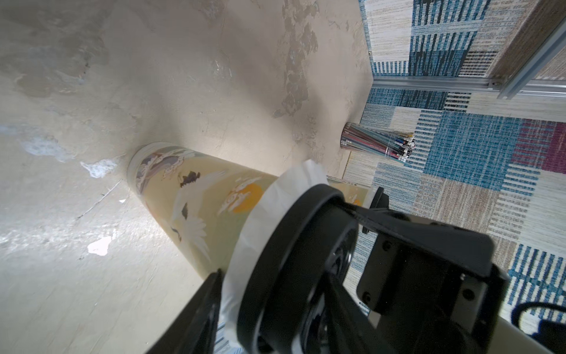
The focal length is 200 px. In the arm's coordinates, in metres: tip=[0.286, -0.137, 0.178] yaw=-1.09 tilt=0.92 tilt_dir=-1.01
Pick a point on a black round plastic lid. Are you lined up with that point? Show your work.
Black round plastic lid: at (275, 260)
Where the gripper would land if lowered vertically: (134, 185)
Error right in the image ≈ -0.009 m (measured parallel to the ground, though from here the point appears right of the landing spot)
Error up in the image ≈ 0.025 m (measured parallel to the ground, though from here the point appears below the landing spot)
Image right, in the arm's axes = (cos(yaw), sin(yaw)) = (cos(-1.09), sin(-1.09)) = (0.462, -0.887)
Image up, in the arm's axes = (-sin(yaw), cos(yaw)) = (0.887, 0.462)
Move = error right × image right + error up × image up = -0.009 × (0.462, -0.887) + 0.025 × (0.887, 0.462) = (0.018, 0.020) m
New position = tip + move = (0.286, -0.137) + (0.018, 0.020) = (0.304, -0.117) m
Length of the move = √(0.018² + 0.020²) = 0.027 m
Lined up (within 0.02 m)? 0.027 ≥ 0.02, so no
